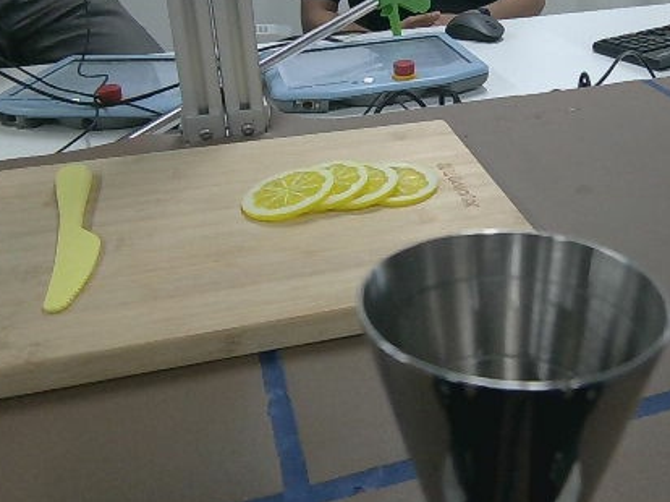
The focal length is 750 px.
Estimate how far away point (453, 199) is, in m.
0.476
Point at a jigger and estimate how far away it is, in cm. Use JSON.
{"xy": [518, 340], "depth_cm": 14.1}
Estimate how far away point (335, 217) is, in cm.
45.5
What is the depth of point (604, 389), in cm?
9.8
